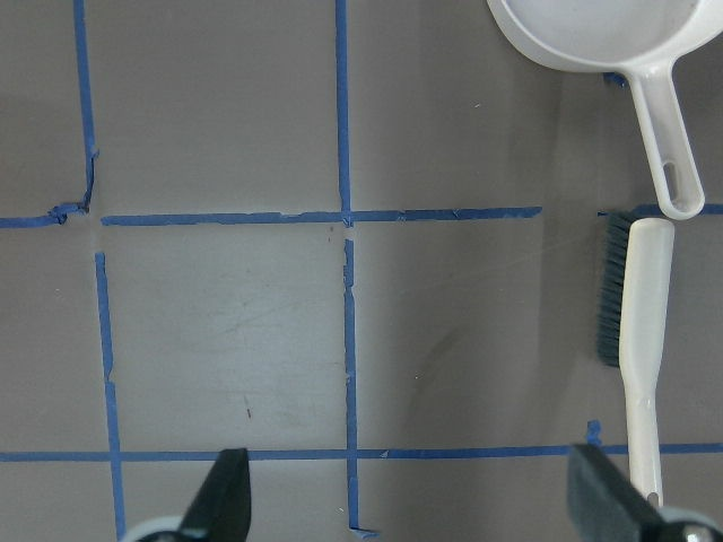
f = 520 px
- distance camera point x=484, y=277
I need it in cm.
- 50 centimeters
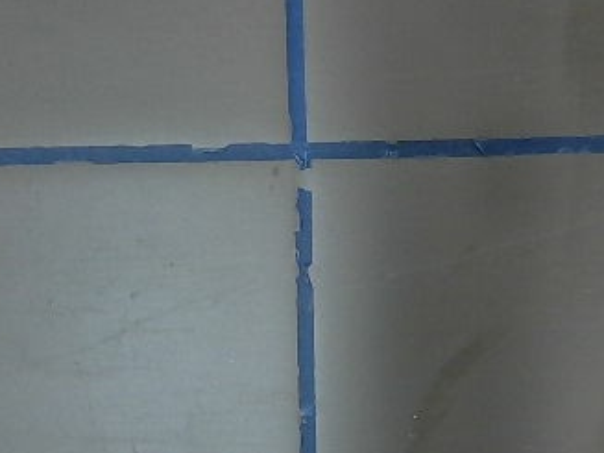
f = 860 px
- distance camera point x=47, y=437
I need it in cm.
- 52 centimeters
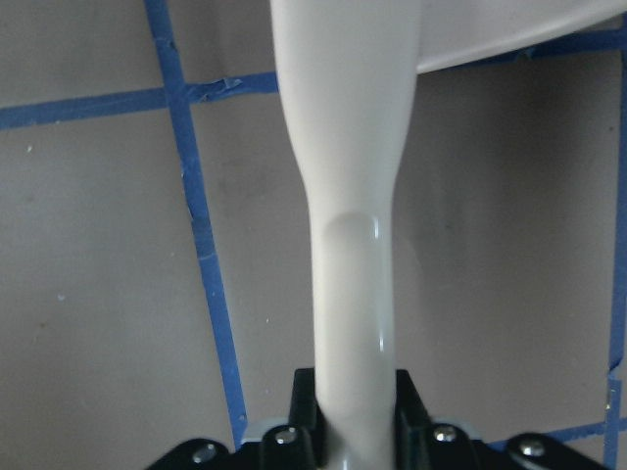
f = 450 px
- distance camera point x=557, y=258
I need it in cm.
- 26 centimeters
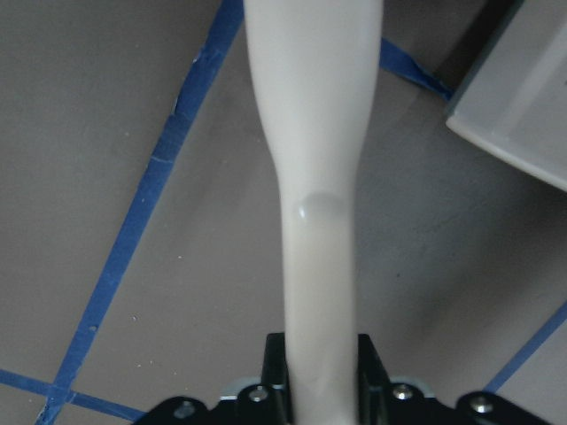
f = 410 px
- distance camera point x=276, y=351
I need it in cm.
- 14 centimeters
